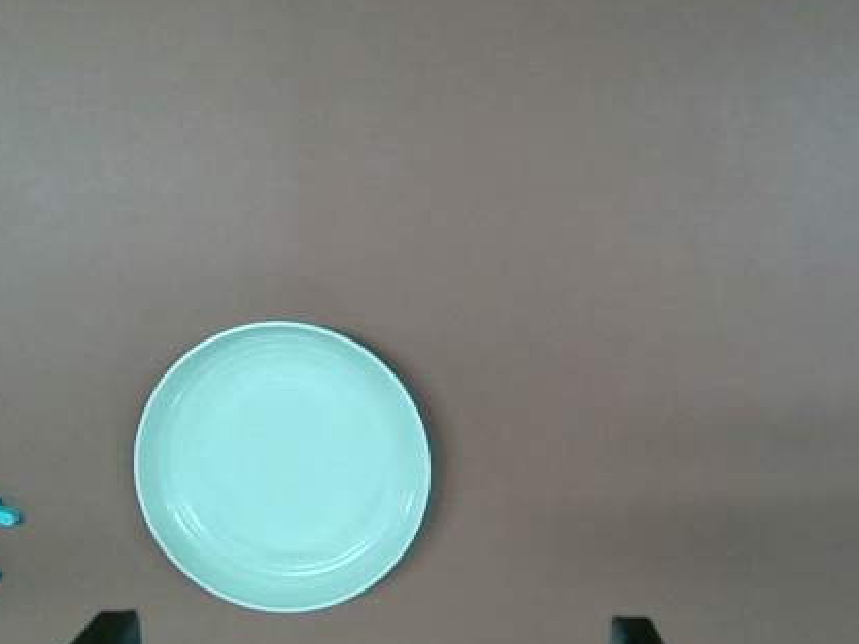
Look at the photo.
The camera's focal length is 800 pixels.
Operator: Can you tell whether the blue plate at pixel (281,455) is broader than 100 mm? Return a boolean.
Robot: True
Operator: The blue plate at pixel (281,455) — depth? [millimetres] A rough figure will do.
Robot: 550 mm
